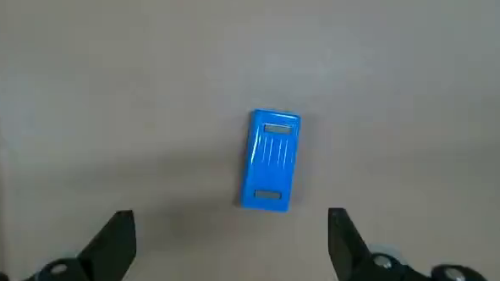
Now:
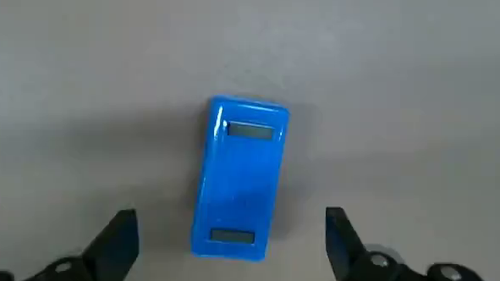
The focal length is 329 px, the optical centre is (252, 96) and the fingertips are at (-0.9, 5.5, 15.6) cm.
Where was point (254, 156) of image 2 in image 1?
[280, 144]
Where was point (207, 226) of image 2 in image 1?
[252, 188]
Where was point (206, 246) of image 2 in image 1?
[251, 201]
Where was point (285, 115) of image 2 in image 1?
[299, 120]
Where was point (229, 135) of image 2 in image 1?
[264, 132]
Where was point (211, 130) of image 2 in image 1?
[252, 131]
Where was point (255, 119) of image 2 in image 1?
[280, 122]
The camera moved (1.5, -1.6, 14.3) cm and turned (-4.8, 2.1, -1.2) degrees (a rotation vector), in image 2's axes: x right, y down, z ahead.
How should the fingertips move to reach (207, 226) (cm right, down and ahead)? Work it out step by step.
In image 1: (252, 188)
Lens distortion: small
With the camera's turn undone = (252, 188) rotated by (4.8, -2.1, 1.2) degrees = (238, 159)
Disparity in y = 159 - 226 = -67 px
Pixels from centre = 159 - 96 = 63 px
Depth = (focal length * move down - pixels from centre * move ahead) / disparity = (329 * (-1.6) - 63 * 14.3) / (-67) = (-526.4 - 900.9) / (-67) = -1427.3 / (-67) = 21.3 cm
Right of the camera = (x - centre x) * depth / focal length = (207 - 252) * 21.3 / 329 = -2.9 cm
Down from the camera = (y - centre y) * depth / focal length = (226 - 96) * 21.3 / 329 = 8.4 cm
Offset = (right, down, depth) - fingertips = (-2.9, 8.4, 21.3) - (-0.9, 5.5, 15.6) = (-2.0, 2.9, 5.7) cm
Is that point where the fingertips would close? no
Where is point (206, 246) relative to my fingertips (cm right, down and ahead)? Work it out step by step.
In image 1: (251, 201)
Lens distortion: small
With the camera's turn undone = (251, 201) rotated by (4.8, -2.1, 1.2) degrees = (237, 171)
Disparity in y = 171 - 246 = -75 px
Pixels from centre = 171 - 96 = 75 px
Depth = (focal length * move down - pixels from centre * move ahead) / disparity = (329 * (-1.6) - 75 * 14.3) / (-75) = (-526.4 - 1072.5) / (-75) = -1598.9 / (-75) = 21.3 cm
Right of the camera = (x - centre x) * depth / focal length = (206 - 252) * 21.3 / 329 = -3.0 cm
Down from the camera = (y - centre y) * depth / focal length = (246 - 96) * 21.3 / 329 = 9.7 cm
Offset = (right, down, depth) - fingertips = (-3.0, 9.7, 21.3) - (-0.9, 5.5, 15.6) = (-2.1, 4.2, 5.7) cm
Is that point where the fingertips would close? no
